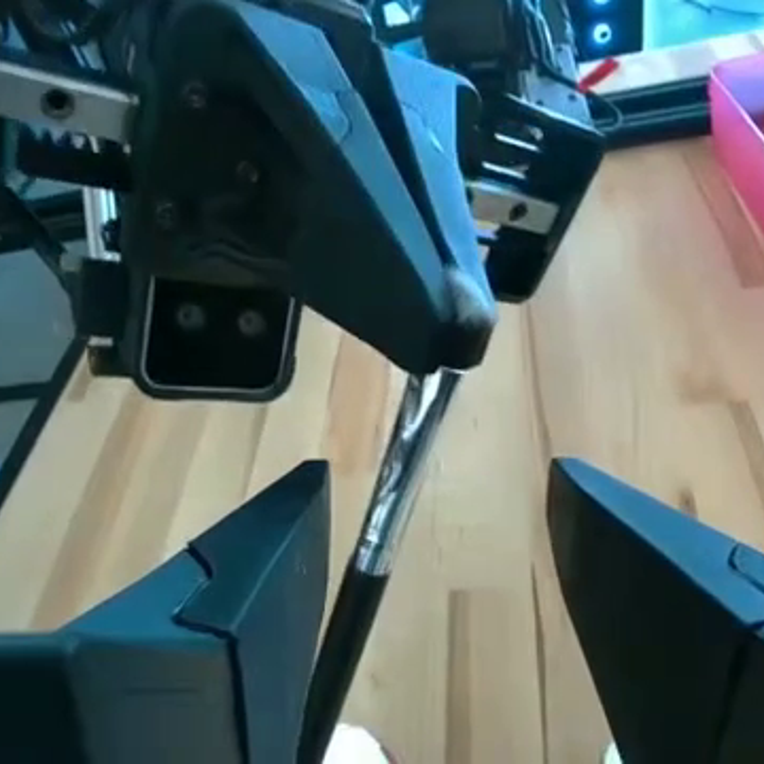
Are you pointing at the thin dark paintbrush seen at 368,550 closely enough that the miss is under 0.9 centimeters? No
